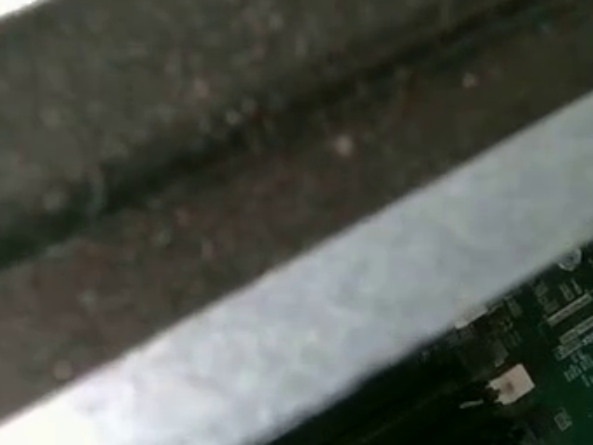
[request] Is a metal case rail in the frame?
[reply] Yes.
